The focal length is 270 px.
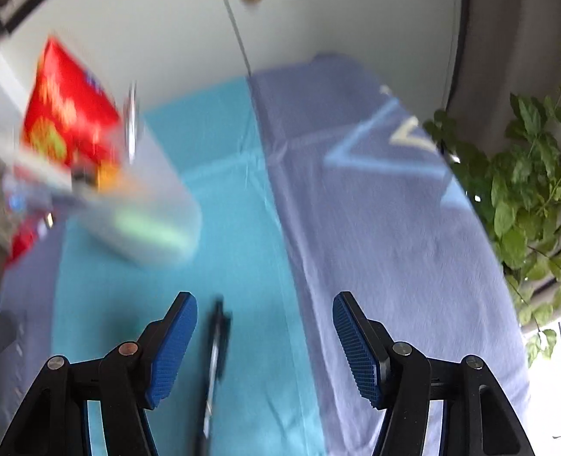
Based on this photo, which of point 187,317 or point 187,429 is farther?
point 187,429

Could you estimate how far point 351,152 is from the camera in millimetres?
218

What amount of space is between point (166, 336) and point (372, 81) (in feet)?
1.062

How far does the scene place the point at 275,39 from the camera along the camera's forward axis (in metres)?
0.449

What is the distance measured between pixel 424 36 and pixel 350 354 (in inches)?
26.77

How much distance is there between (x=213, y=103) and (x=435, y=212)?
0.279 metres

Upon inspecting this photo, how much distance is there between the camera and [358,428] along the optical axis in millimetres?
118

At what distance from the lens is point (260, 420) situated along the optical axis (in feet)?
0.430

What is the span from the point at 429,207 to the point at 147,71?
0.583 m

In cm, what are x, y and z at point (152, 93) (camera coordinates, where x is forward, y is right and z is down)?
(50.3, -29.0, -31.0)

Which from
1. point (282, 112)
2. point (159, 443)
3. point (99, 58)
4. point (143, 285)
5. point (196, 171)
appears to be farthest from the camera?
point (99, 58)

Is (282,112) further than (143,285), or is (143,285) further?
(282,112)

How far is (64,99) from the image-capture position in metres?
0.187

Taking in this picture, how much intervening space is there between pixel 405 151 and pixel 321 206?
0.094m

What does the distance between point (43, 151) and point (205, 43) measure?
15.33 inches

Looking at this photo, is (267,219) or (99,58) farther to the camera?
(99,58)

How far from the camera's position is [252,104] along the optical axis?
0.284 m

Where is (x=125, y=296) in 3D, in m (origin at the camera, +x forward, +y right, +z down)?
(0.191, -0.129, 0.058)

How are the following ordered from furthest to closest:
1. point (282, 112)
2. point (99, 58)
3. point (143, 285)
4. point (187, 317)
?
1. point (99, 58)
2. point (282, 112)
3. point (143, 285)
4. point (187, 317)

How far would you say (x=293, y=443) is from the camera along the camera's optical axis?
120 millimetres

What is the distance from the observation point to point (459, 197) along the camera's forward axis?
0.590 ft

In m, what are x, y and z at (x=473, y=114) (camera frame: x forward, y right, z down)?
(0.561, 0.560, -0.320)

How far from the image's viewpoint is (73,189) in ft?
0.331
